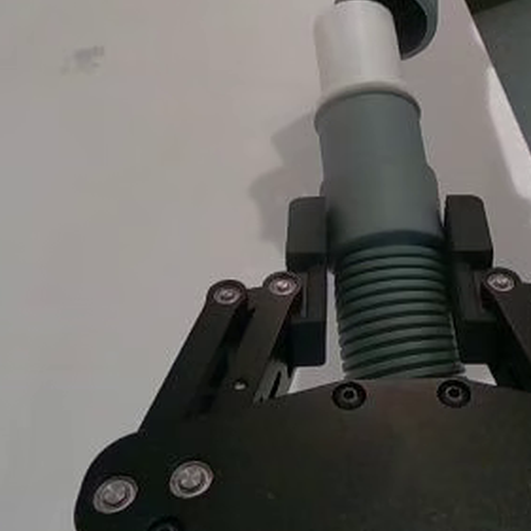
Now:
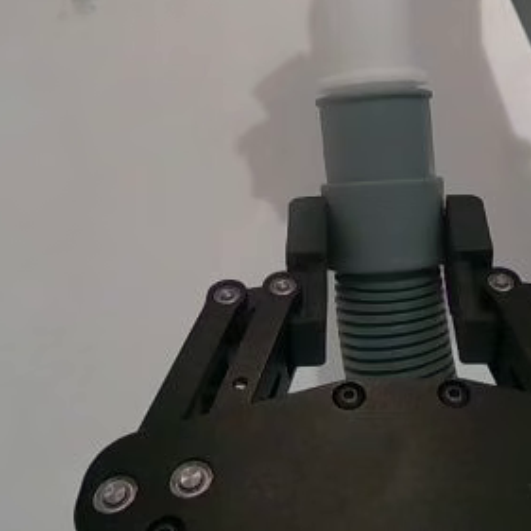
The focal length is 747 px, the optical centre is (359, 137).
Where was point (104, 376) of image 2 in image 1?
[75, 425]
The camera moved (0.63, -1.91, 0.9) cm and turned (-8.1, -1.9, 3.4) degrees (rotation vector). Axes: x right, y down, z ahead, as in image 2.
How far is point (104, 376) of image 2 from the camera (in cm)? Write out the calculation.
Match in image 1: (75, 425)
Lens distortion: small
Corrected for the turn = (75, 425) rotated by (8.1, 1.9, -3.4) degrees = (128, 321)
Parallax in y = 321 − 376 = -55 px
Pixels from centre = 321 − 137 = 184 px
Depth = (focal length × move down − pixels from centre × move ahead) ÷ parallax = (747 × (-1.91) − 184 × 0.9) ÷ (-55) = (-1426.77 − 165.6) ÷ (-55) = -1592.37 ÷ (-55) = 29.0 cm
